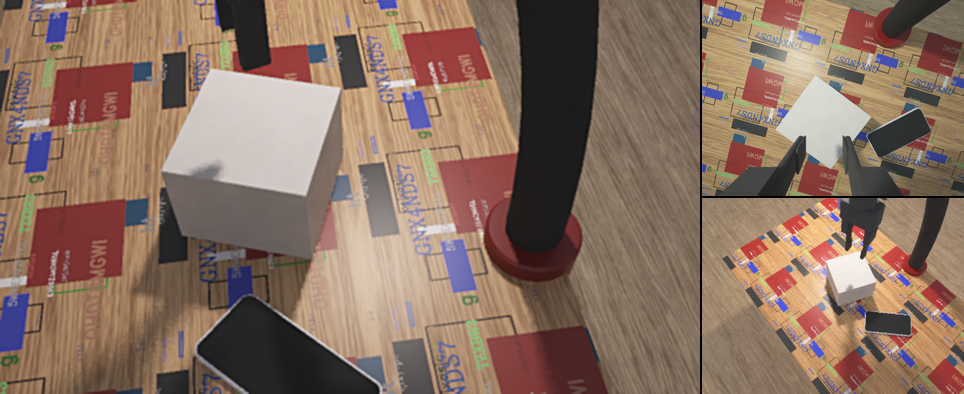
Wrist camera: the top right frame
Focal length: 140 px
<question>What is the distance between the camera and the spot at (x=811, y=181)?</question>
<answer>37.8 centimeters</answer>
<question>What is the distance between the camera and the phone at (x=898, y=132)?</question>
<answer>35.9 centimeters</answer>
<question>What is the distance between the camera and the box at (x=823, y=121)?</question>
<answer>26.4 centimeters</answer>
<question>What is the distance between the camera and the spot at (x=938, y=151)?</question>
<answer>37.1 centimeters</answer>
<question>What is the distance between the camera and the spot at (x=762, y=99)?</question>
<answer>36.0 centimeters</answer>
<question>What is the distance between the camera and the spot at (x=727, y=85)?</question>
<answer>35.8 centimeters</answer>
